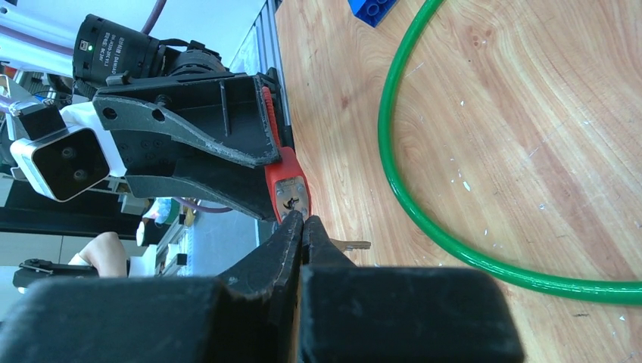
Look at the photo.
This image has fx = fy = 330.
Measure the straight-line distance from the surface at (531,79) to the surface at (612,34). 1.8 inches
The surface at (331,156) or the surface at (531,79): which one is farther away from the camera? The surface at (331,156)
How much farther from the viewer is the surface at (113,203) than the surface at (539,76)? 152.4 inches
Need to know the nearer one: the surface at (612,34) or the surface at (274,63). The surface at (612,34)
